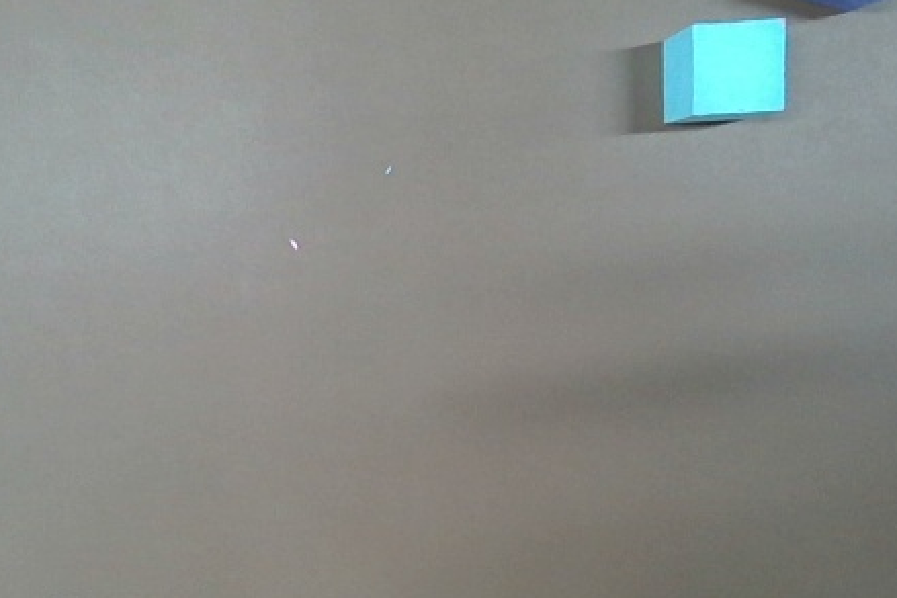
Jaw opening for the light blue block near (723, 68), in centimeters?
7.7 centimeters.
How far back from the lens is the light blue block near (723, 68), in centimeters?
52.2 centimeters.
